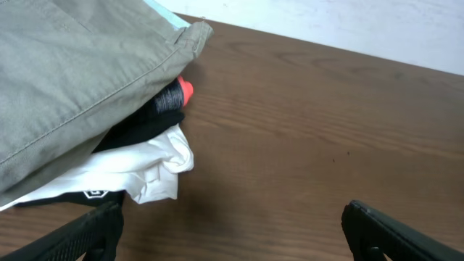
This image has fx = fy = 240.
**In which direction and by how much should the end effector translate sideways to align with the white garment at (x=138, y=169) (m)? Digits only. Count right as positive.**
-0.097

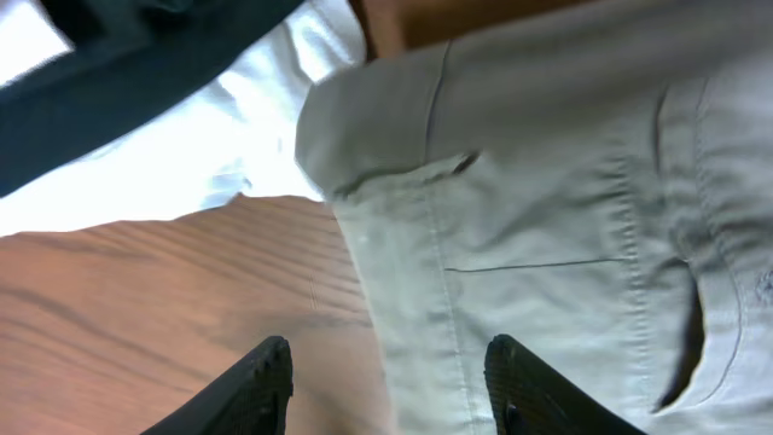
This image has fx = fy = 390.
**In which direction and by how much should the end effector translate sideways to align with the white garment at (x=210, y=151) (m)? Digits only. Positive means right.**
-0.065

